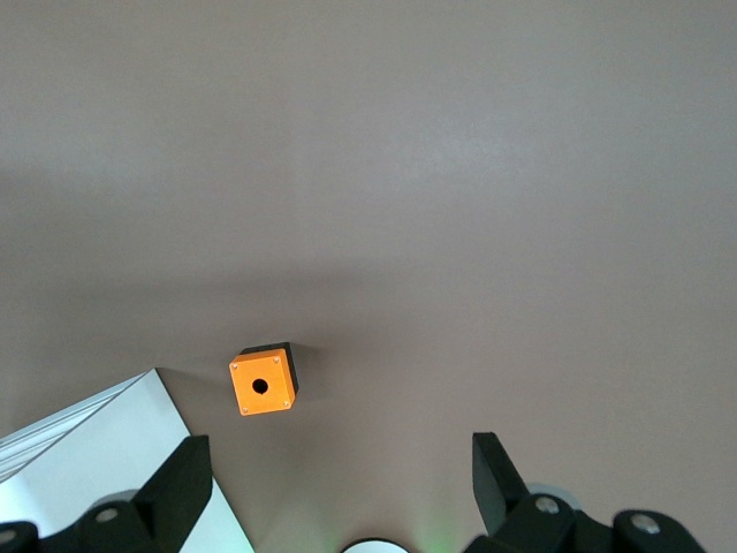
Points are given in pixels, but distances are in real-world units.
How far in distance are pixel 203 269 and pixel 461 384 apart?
41.5cm

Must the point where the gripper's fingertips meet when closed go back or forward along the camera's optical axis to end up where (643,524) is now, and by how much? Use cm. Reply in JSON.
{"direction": "back", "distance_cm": 7.0}

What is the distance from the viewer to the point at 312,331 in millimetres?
656

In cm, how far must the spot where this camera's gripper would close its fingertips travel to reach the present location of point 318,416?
54.3

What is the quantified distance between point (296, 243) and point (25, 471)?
38.6cm

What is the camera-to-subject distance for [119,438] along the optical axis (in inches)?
21.19

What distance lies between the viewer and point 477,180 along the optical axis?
61.0cm

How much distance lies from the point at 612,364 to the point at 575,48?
0.441 meters

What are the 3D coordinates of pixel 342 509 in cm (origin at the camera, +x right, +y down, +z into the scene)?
(-4.6, 37.0, 70.8)

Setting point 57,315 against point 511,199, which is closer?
point 511,199

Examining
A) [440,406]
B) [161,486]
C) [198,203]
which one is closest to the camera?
[161,486]

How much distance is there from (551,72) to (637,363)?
1.411ft

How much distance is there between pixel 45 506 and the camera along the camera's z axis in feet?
1.366

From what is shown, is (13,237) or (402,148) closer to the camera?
(402,148)

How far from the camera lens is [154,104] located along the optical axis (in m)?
0.607

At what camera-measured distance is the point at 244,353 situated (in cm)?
65.6

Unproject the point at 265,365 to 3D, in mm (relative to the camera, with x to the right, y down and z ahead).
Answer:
(-143, 118, 603)

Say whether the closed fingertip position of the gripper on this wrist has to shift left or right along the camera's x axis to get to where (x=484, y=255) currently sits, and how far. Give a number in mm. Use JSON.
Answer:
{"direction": "right", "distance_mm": 170}

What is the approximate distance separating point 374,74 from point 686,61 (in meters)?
0.406

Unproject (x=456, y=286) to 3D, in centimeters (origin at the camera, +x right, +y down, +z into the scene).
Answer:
(12.2, 1.1, 63.7)

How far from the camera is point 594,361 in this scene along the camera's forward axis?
0.650m

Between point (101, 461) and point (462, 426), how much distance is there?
1.565 ft

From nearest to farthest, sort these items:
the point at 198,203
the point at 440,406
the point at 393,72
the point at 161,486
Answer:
the point at 161,486, the point at 393,72, the point at 198,203, the point at 440,406

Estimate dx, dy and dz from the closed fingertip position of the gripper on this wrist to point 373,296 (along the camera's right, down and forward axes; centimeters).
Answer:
(1.4, -3.3, 48.0)

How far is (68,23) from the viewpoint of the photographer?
59.2 cm

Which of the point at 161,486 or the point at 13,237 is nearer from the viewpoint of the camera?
the point at 161,486

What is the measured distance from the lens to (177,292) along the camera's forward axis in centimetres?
65.2
